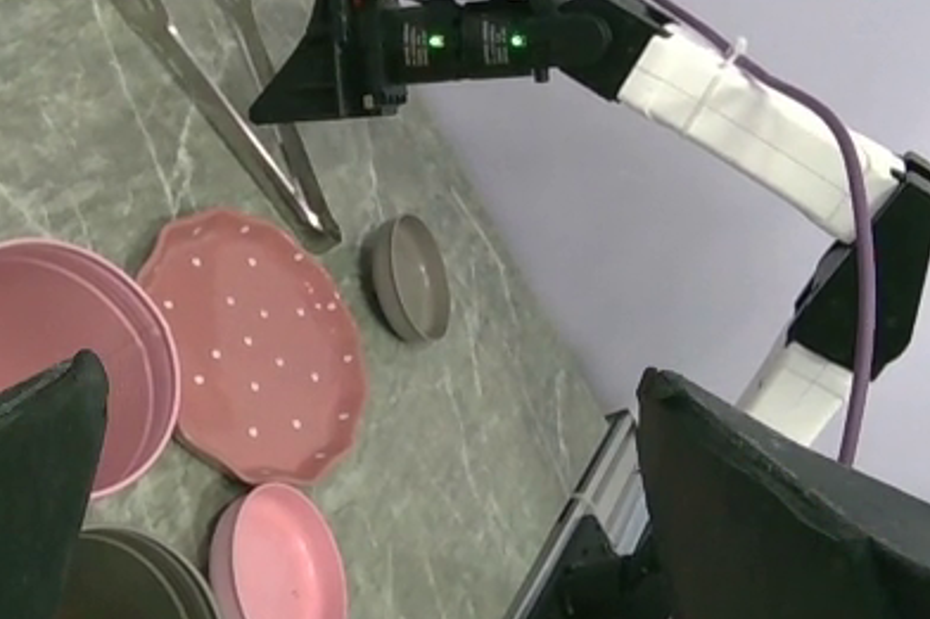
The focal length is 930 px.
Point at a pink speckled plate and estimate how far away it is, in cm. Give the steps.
Pixel: (262, 326)
Opposite edges: (223, 209), (293, 485)
Apparent span = √((293 − 223)² + (485 − 209)²) = 285 px
Actual span ≈ 19.6 cm
Depth = focal length × actual span ÷ apparent span = 930 × 19.6 ÷ 285 = 64.0 cm
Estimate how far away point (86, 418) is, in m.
0.143
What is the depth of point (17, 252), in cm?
36.6
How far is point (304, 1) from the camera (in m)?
0.880
